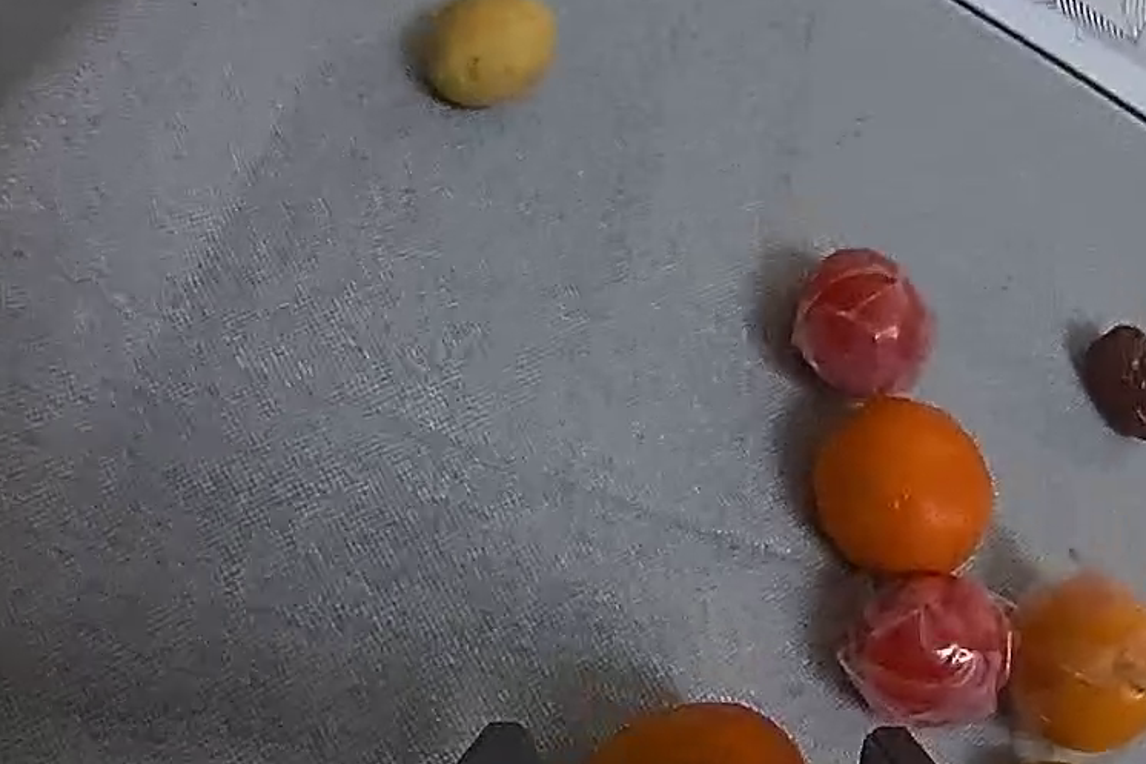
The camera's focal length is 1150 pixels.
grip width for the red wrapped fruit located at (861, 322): 3.1 centimeters
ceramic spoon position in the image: no ceramic spoon in view
